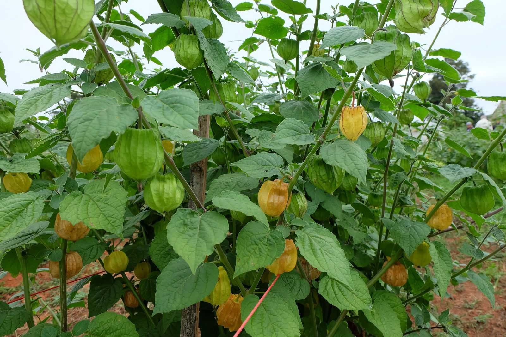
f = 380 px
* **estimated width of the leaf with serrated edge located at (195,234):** 6.2 cm.
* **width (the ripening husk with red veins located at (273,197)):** 3.9 cm.
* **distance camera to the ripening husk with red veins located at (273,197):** 46.8 cm.
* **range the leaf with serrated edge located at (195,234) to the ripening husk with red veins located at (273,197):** 11.5 cm.
